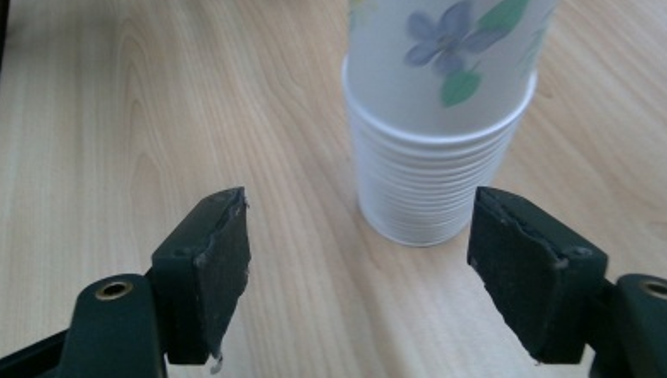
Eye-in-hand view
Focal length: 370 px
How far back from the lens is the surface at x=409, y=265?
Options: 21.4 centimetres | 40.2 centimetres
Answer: 21.4 centimetres
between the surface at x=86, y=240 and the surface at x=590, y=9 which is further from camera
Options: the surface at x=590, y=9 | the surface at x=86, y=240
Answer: the surface at x=590, y=9
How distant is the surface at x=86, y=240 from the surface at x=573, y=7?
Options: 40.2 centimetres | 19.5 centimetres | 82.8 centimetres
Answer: 40.2 centimetres
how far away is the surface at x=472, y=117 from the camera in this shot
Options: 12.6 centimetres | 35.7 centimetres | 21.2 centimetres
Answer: 12.6 centimetres
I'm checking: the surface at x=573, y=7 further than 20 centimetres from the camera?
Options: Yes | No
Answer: Yes
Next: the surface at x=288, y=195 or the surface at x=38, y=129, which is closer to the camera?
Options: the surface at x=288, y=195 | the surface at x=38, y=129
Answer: the surface at x=288, y=195
